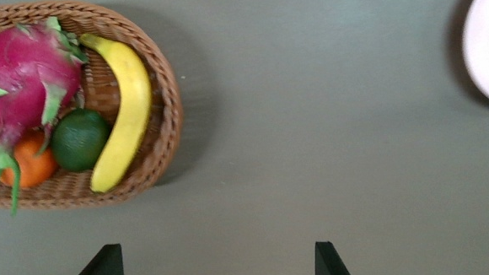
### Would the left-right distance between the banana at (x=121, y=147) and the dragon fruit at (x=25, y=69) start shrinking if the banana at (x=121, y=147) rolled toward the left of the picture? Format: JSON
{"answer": "yes"}

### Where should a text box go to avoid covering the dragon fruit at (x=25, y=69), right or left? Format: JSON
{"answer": "right"}

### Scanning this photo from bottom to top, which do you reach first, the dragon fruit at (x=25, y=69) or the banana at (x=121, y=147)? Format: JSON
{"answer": "the banana"}

